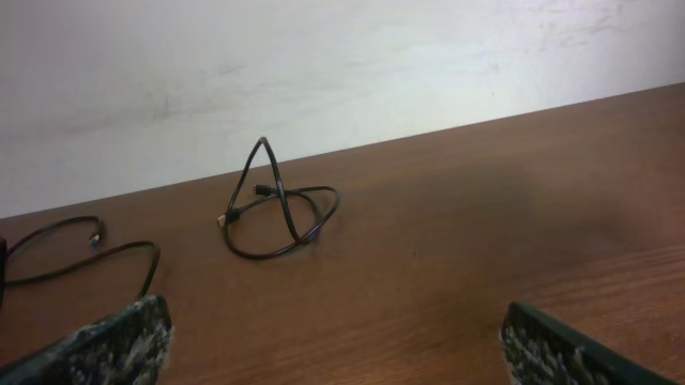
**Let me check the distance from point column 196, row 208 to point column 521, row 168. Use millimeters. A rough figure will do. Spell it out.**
four hundred seventy-seven millimetres

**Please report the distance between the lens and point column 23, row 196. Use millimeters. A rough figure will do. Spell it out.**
five hundred seventy-three millimetres

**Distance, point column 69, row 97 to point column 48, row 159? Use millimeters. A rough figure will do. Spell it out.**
one hundred fourteen millimetres

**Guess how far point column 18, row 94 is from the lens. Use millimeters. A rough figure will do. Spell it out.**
five hundred five millimetres

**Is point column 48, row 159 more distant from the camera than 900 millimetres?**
no

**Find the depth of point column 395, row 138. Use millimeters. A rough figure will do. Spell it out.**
six hundred forty-six millimetres

